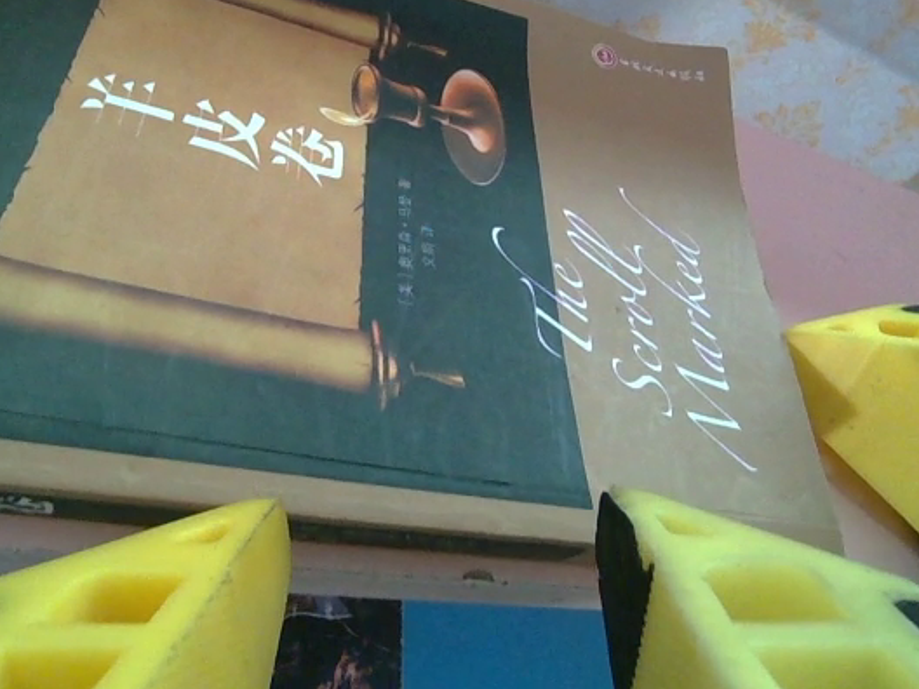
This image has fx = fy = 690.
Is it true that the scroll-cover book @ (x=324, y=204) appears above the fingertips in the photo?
Yes.
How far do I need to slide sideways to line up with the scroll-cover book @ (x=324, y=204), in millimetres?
Left 24 millimetres.
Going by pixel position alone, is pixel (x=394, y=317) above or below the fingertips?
Above.
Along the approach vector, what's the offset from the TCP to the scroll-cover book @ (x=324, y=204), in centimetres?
5.6 centimetres.
